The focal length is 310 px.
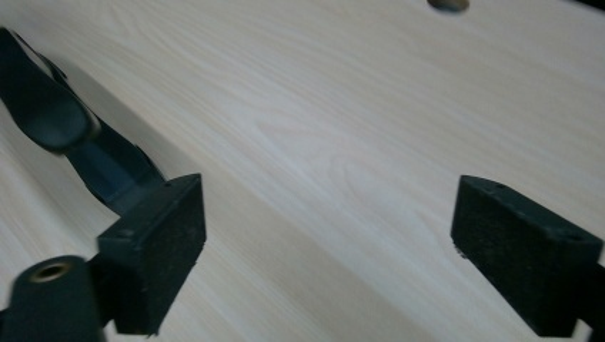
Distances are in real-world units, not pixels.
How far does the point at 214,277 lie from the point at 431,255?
0.522 feet

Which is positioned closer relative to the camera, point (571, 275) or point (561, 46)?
point (571, 275)

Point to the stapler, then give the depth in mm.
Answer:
(64, 134), 173 mm

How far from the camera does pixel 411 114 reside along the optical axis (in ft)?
0.94

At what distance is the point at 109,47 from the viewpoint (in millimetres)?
341

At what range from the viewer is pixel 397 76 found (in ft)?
1.02

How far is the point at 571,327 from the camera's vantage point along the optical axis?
66mm

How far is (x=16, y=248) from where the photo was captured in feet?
0.78

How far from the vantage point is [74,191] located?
0.26 m

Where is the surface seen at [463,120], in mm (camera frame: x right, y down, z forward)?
(148, -46, 284)

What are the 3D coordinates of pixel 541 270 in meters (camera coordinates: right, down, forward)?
(0.051, 0.021, 0.066)

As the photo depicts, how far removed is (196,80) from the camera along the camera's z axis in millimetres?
314

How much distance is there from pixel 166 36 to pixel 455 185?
0.34 m

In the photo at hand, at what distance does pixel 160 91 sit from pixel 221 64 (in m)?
0.07

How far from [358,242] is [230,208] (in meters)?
0.10

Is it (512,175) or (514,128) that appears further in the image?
(514,128)

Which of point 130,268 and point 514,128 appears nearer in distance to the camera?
point 130,268

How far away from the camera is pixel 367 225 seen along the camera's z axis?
23.9 cm
